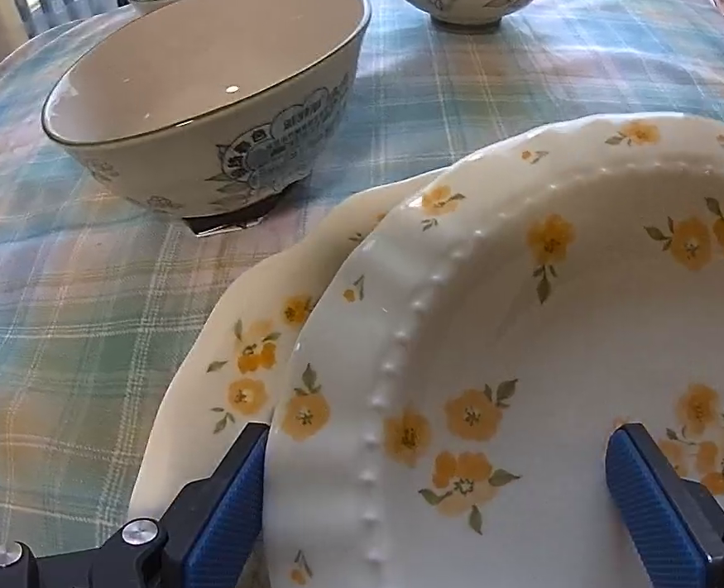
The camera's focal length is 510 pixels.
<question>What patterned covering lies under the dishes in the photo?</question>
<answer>A plaid tablecloth</answer>
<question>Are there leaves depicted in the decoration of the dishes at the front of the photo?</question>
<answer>Yes, green leaves are depicted beside the flowers.</answer>
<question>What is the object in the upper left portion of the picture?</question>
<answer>A bowl</answer>
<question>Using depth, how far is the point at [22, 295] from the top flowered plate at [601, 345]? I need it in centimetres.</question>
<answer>23.2</answer>
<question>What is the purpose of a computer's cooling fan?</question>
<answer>It moves air through the computer to carry heat away from its components.</answer>
